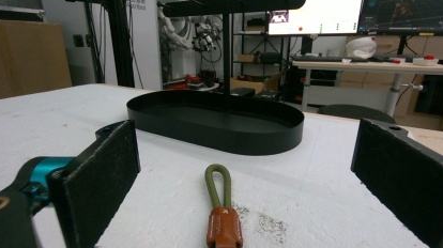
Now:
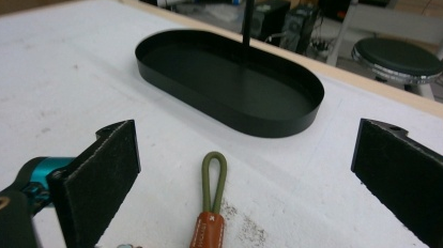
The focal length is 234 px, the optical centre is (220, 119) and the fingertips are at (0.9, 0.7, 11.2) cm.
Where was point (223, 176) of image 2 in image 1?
[228, 182]
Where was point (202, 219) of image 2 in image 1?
[215, 213]
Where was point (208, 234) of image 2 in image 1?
[225, 222]
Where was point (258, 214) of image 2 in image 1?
[272, 210]
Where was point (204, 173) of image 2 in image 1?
[209, 180]
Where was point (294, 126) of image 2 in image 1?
[286, 142]
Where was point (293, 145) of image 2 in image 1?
[289, 158]
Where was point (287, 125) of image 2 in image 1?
[279, 141]
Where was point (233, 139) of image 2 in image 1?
[231, 159]
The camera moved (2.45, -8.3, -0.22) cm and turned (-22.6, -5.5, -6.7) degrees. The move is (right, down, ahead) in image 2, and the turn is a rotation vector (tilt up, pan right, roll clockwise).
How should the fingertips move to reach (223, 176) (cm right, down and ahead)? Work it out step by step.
Match in image 1: (228, 182)
Lens distortion: small
With the camera's turn undone = (228, 182) rotated by (22.6, 5.5, 6.7) degrees = (248, 90)
Shift in y = 90 - 176 = -86 px
Pixels from centre = 90 - 119 = -29 px
Depth = (focal length × move down - pixels from centre × move ahead) / shift = (234 × (-8.3) - (-29) × (-0.22)) / (-86) = (-1942.2 - 6.38) / (-86) = -1948.58 / (-86) = 22.7 cm
Right of the camera = (x - centre x) × depth / focal length = (223 - 220) × 22.7 / 234 = 0.3 cm
Down from the camera = (y - centre y) × depth / focal length = (176 - 119) × 22.7 / 234 = 5.5 cm
Offset = (right, down, depth) - fingertips = (0.3, 5.5, 22.7) - (0.9, 0.7, 11.2) = (-0.6, 4.8, 11.5) cm
Would the fingertips close on that exact spot? no
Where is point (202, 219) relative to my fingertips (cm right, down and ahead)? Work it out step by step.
Match in image 1: (215, 213)
Lens distortion: small
With the camera's turn undone = (215, 213) rotated by (22.6, 5.5, 6.7) degrees = (232, 116)
Shift in y = 116 - 219 = -103 px
Pixels from centre = 116 - 119 = -3 px
Depth = (focal length × move down - pixels from centre × move ahead) / shift = (234 × (-8.3) - (-3) × (-0.22)) / (-103) = (-1942.2 - 0.66) / (-103) = -1942.86 / (-103) = 18.9 cm
Right of the camera = (x - centre x) × depth / focal length = (202 - 220) × 18.9 / 234 = -1.5 cm
Down from the camera = (y - centre y) × depth / focal length = (219 - 119) × 18.9 / 234 = 8.1 cm
Offset = (right, down, depth) - fingertips = (-1.5, 8.1, 18.9) - (0.9, 0.7, 11.2) = (-2.4, 7.4, 7.7) cm
Would the fingertips close on that exact spot? no
